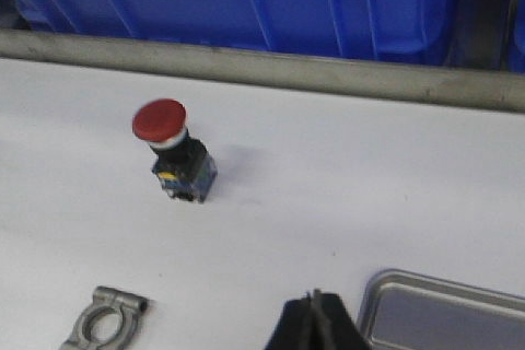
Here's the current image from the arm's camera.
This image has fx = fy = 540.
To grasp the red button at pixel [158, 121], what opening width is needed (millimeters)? 37 mm.
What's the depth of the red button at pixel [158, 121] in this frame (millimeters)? 370 mm.
